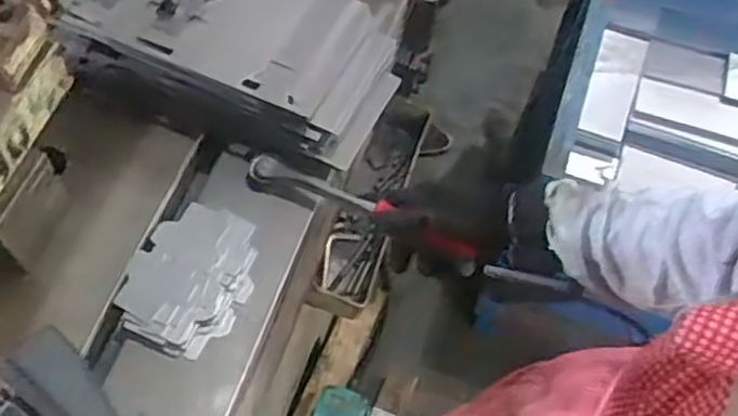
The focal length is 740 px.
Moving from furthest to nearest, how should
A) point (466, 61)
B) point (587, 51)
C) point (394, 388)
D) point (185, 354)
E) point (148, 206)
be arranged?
point (466, 61) > point (394, 388) > point (587, 51) > point (148, 206) > point (185, 354)

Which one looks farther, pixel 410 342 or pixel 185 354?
pixel 410 342

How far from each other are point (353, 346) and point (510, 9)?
42.55 inches

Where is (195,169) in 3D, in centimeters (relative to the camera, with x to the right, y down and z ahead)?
(-16.4, -3.6, 69.5)

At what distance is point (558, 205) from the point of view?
21.61 inches

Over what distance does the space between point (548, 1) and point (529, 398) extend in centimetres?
127.9

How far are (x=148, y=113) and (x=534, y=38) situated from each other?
1.58m

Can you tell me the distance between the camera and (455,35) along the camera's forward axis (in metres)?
2.07

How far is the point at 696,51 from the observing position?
1616mm

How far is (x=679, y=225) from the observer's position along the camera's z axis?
0.49m

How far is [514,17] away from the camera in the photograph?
6.760 ft

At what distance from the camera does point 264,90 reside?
2.066ft

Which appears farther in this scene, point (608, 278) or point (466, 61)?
point (466, 61)

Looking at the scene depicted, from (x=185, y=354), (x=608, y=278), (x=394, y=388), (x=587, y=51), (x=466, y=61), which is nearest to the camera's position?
(x=608, y=278)

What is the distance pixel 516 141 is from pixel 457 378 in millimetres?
678

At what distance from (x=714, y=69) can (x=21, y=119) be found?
1485mm

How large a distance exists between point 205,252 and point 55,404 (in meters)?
0.31

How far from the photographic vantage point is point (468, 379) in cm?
164.0

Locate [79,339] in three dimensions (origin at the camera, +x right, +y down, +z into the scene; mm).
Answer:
(-242, 110, 617)

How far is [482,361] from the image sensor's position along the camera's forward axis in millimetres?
1645

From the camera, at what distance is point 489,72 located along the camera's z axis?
2.15m

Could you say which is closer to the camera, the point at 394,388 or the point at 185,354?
the point at 185,354

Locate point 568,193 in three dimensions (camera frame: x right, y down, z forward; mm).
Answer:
(148, -11, 548)
